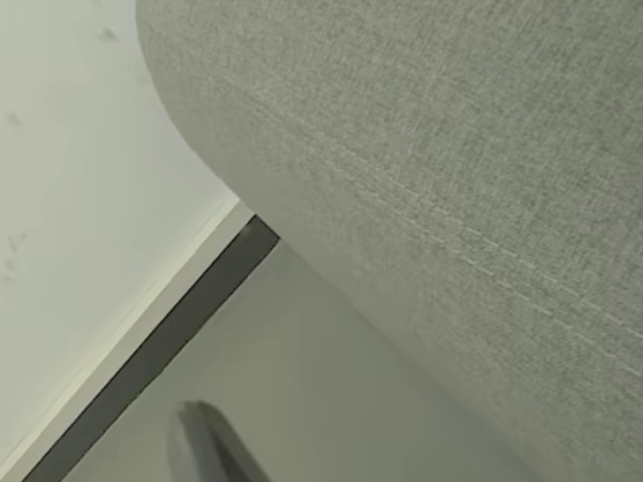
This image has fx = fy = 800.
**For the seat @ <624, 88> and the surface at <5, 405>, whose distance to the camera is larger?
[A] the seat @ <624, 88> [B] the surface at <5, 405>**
B

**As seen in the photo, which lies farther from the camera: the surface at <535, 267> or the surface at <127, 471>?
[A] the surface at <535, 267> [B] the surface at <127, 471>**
B

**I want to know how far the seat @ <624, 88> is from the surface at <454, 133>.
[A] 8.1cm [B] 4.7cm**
B

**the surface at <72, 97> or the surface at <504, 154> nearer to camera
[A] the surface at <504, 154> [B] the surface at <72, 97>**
A

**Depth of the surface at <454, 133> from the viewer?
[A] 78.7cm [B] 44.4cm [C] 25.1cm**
C

